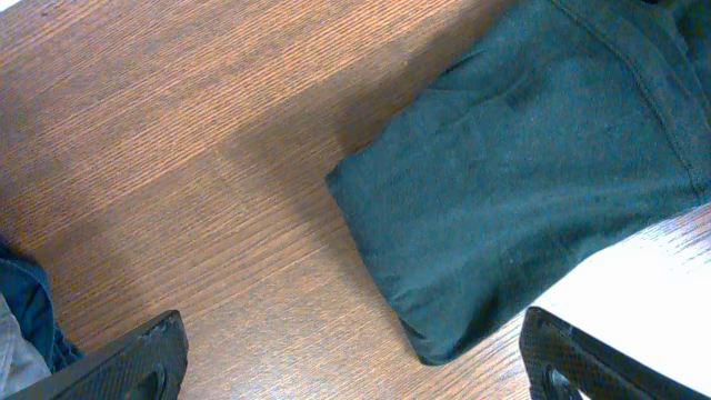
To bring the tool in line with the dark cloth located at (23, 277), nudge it left.
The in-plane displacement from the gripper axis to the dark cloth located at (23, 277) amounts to 0.224 m to the left and 0.080 m down.
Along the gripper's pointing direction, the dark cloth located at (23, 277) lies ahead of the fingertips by 0.122 m.
